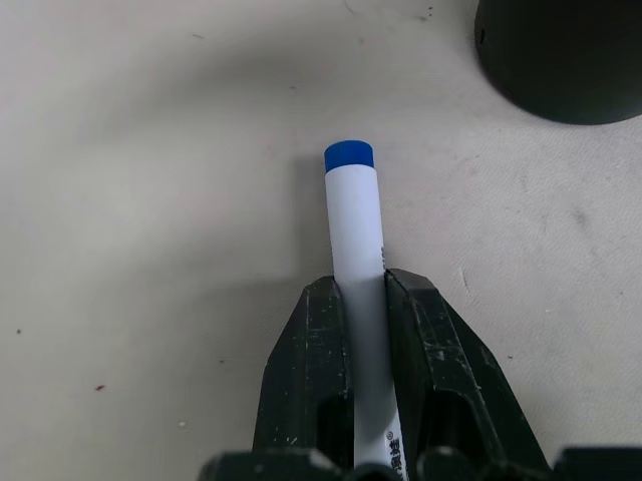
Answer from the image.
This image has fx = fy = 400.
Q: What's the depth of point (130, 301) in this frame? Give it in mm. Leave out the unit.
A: 114
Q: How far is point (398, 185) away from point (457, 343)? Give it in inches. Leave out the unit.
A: 2.3
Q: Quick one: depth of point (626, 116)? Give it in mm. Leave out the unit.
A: 111
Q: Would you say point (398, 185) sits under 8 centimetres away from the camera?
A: No.
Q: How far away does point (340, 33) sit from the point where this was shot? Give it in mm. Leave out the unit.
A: 131
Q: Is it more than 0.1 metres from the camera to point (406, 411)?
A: No.
